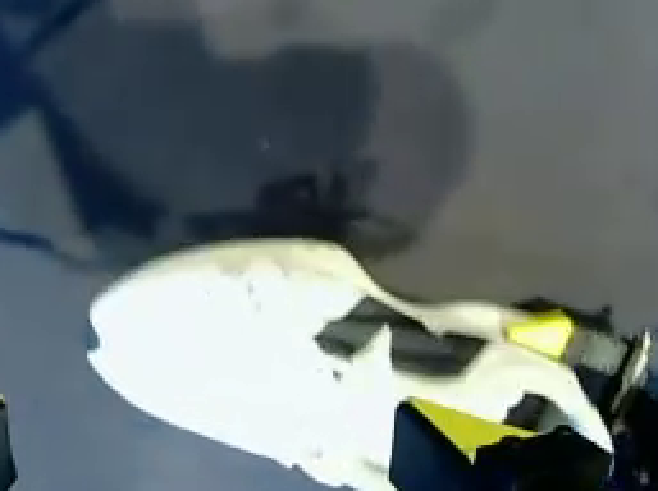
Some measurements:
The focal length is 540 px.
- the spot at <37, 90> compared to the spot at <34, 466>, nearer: spot at <37, 90>
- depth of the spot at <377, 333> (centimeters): 26.7
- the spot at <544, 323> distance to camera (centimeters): 30.2
